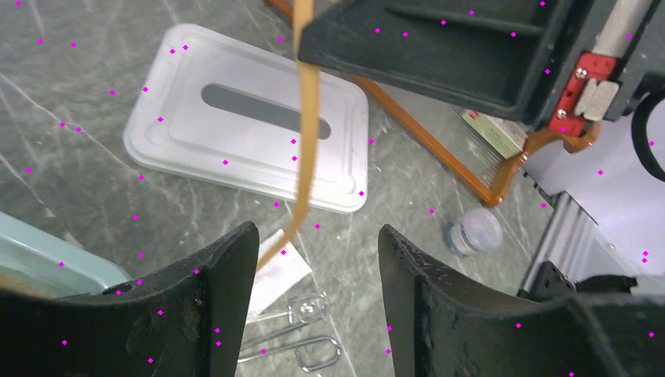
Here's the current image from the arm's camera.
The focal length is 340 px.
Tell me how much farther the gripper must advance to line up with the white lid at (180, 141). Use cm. 19.5
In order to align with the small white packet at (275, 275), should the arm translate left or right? left
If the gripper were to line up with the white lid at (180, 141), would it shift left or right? left
